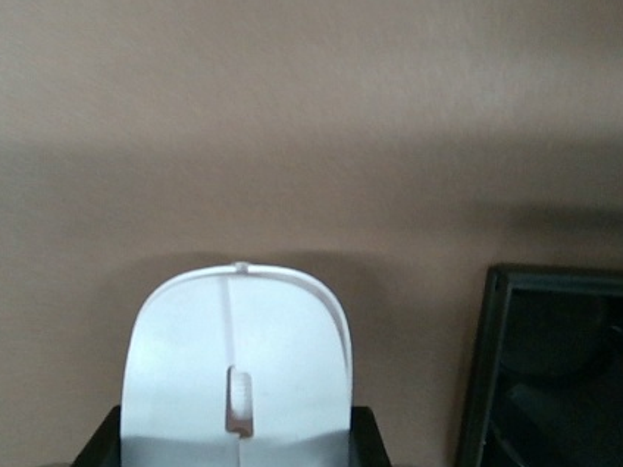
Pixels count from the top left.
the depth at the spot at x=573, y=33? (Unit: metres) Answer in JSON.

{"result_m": 0.172}

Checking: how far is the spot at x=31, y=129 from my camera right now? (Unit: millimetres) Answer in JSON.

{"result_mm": 162}

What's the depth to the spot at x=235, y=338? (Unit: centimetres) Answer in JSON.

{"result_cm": 13.6}

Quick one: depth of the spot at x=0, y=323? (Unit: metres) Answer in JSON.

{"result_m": 0.171}

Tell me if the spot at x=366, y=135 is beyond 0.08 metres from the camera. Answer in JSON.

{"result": true}

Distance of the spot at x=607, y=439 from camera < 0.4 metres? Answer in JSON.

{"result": true}

